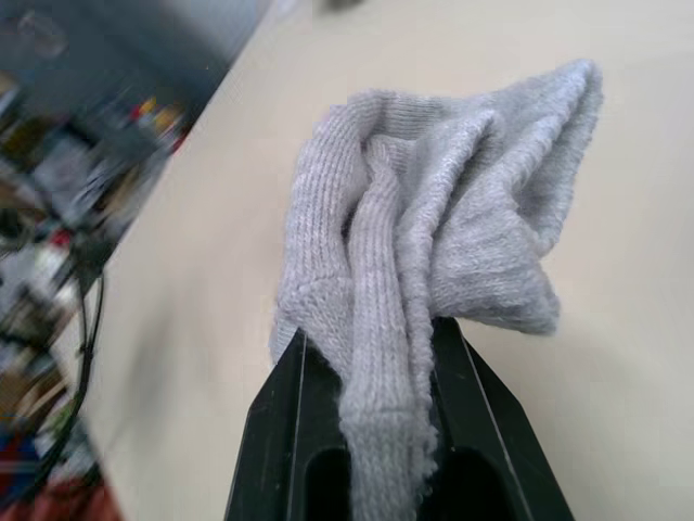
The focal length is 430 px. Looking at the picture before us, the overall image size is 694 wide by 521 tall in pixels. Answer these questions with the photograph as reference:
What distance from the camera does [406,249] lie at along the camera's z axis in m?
0.070

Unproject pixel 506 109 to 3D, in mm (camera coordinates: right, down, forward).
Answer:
(36, -33, 94)

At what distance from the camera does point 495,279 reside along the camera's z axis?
0.066 m

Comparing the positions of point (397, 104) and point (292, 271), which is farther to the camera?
point (397, 104)

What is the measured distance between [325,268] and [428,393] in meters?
0.024

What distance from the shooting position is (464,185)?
0.271ft

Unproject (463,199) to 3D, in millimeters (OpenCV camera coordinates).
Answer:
(21, -10, 75)

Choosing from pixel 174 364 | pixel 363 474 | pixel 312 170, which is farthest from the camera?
pixel 174 364

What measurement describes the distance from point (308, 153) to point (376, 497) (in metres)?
0.060

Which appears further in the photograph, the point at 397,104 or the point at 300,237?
the point at 397,104

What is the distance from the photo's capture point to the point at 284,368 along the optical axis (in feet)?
0.215

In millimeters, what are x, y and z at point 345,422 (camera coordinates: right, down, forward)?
(0, 22, 57)

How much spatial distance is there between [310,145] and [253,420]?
0.052 metres

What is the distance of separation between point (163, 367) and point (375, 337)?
42.2 cm

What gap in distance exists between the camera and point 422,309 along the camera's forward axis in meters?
0.065

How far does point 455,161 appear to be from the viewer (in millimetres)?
80

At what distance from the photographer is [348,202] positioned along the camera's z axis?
79 mm

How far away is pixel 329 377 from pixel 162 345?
1.433ft

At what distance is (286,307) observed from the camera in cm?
6.9

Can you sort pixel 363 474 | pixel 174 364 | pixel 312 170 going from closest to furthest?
1. pixel 363 474
2. pixel 312 170
3. pixel 174 364

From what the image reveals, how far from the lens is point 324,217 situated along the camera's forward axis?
73mm

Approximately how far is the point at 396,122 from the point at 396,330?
0.063 m

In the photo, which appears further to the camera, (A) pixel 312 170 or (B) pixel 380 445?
(A) pixel 312 170
